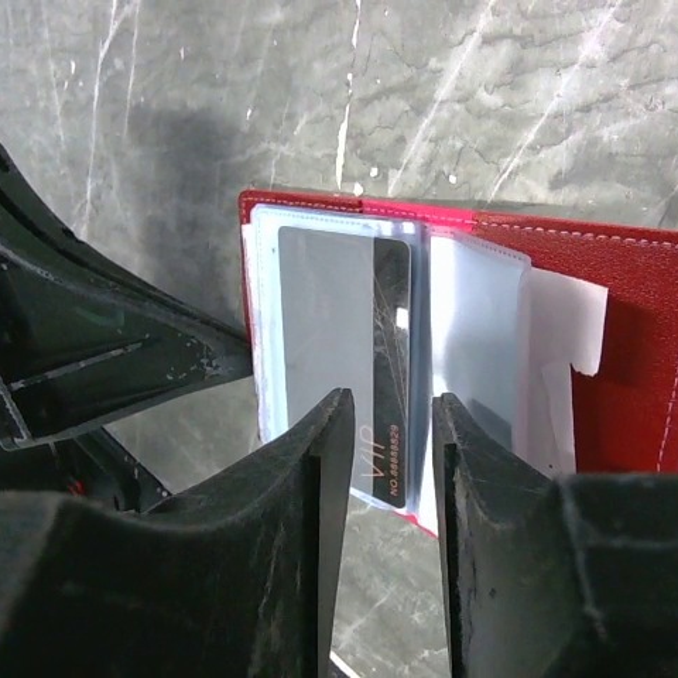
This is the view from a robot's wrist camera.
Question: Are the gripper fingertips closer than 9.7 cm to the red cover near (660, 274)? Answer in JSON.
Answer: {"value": true}

